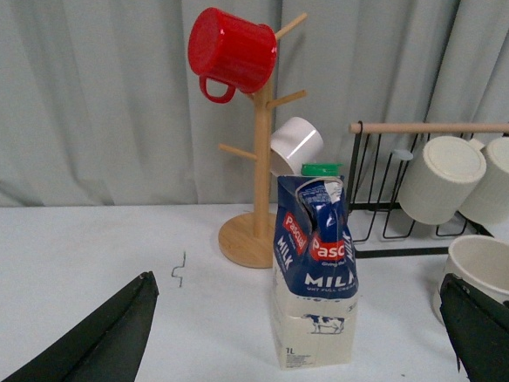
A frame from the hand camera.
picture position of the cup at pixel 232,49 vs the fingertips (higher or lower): Higher.
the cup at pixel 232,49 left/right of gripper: Left.
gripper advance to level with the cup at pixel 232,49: 11.2 in.
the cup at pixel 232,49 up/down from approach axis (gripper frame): Up: 1.2 in.
